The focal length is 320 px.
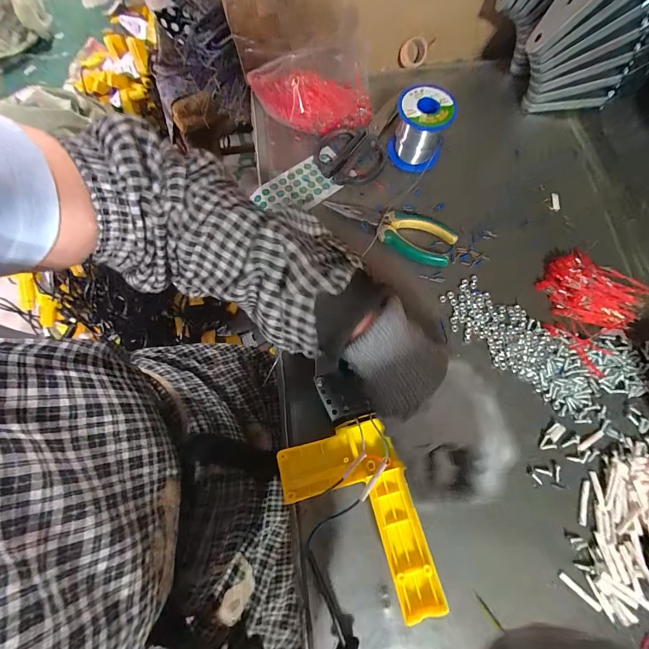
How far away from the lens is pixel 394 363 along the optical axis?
190 mm

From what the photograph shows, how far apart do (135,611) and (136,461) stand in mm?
78

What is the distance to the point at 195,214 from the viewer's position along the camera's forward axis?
232mm

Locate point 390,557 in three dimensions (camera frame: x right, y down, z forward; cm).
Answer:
(5.2, 18.1, 24.9)

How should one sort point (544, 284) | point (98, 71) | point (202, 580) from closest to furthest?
point (202, 580) < point (544, 284) < point (98, 71)

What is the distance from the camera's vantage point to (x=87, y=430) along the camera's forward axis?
7.32 inches

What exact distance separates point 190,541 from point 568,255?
0.500 metres

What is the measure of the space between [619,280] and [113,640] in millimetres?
512

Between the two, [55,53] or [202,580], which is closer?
[202,580]

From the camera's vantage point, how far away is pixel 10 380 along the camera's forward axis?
15.8cm

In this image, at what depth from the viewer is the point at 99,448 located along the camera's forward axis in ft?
0.616

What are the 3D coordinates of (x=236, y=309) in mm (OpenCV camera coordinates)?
(-299, -51, 1086)

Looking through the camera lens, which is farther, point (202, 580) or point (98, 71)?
point (98, 71)

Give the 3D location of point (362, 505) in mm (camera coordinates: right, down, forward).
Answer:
(34, 159, 282)

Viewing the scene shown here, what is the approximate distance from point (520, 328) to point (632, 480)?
16.3cm

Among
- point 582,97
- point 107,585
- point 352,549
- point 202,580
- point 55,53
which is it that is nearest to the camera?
point 107,585

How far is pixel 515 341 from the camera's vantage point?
0.332 meters

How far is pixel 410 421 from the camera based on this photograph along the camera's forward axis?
19.1 centimetres

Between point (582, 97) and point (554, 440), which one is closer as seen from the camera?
point (554, 440)

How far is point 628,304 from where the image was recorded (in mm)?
341

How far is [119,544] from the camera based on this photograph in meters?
0.174

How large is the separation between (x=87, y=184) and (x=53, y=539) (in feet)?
0.640

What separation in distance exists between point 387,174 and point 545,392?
303 millimetres
